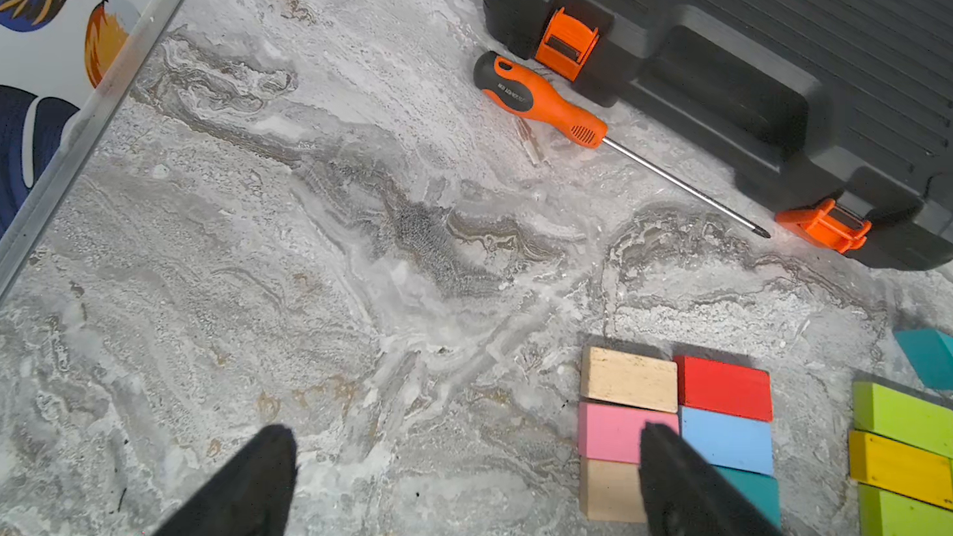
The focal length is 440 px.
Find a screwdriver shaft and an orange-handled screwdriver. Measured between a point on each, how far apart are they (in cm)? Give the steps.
Screwdriver shaft: pixel (615, 144), depth ≈ 33.8 cm
Orange-handled screwdriver: pixel (520, 90), depth ≈ 32.4 cm
Difference across the image ≈ 8.4 cm
Depth difference = 33.8 − 32.4 = 1.4 cm
Straight-line distance = √(difference across the image² + depth difference²) = √(8.4² + 1.4²) = 8.5 cm
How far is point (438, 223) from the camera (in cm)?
31.5
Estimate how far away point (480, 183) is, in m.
0.33
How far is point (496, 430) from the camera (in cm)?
27.6
